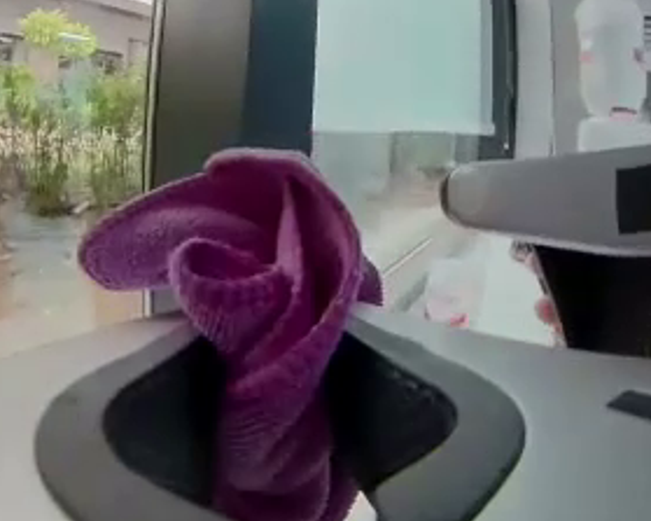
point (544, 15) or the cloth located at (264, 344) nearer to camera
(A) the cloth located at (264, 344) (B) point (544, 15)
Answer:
A
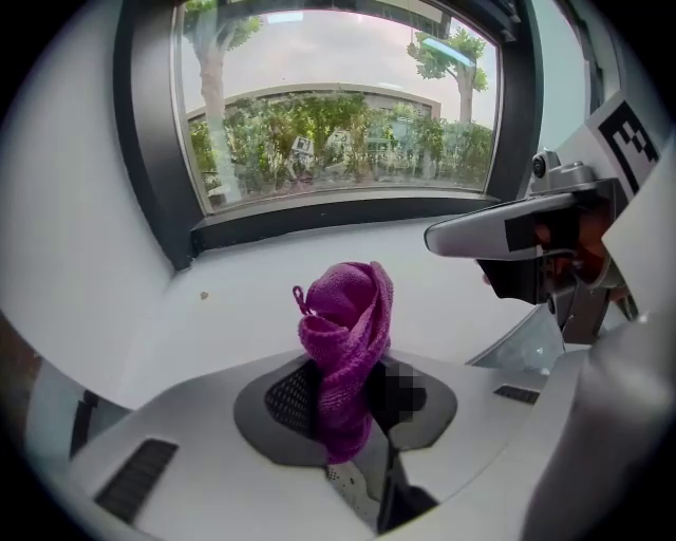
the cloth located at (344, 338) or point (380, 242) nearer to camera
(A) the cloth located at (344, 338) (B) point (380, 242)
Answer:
A
